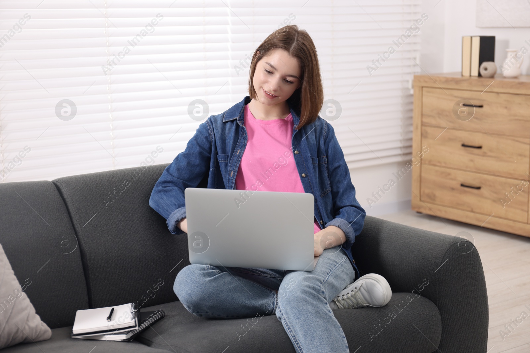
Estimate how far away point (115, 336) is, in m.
1.396
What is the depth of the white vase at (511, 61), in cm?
315.4
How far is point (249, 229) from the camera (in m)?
1.382
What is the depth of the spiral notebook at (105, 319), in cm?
142.3
